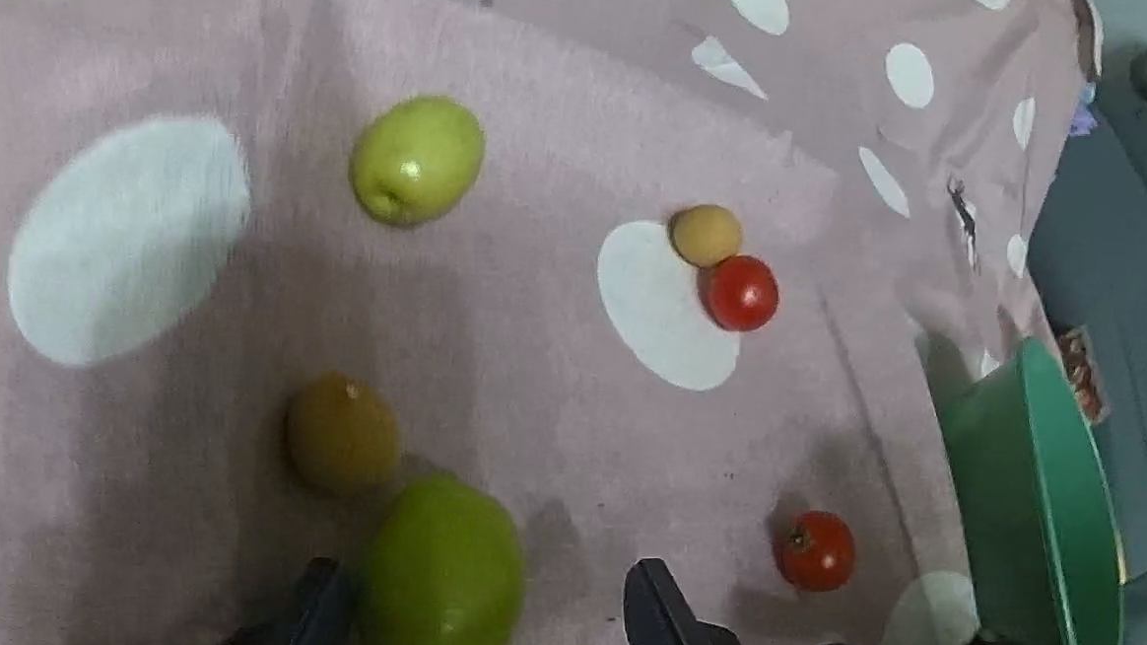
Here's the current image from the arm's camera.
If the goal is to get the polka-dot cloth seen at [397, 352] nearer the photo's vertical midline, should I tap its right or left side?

Left

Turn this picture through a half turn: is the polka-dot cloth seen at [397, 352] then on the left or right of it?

Right

